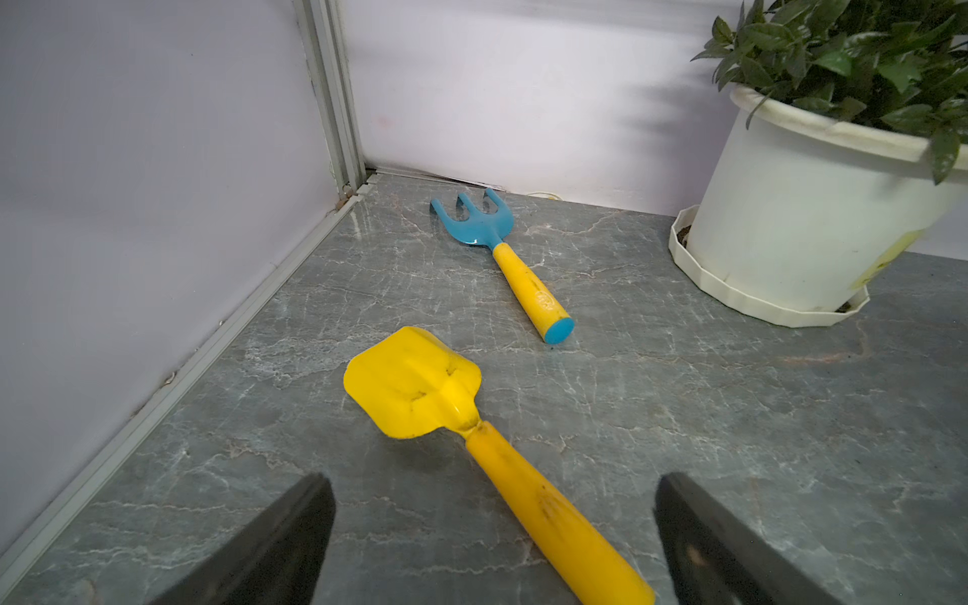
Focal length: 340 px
What lateral correction lines the TCP up with the yellow shovel @ (413, 381)? Give it in cm. Tell me briefly.
=> Just about 4.4 cm to the left.
How far away does the yellow shovel @ (413, 381) sit from the point where this was shot? Give it in cm. Tell me briefly.
=> Roughly 20.0 cm from the viewpoint.
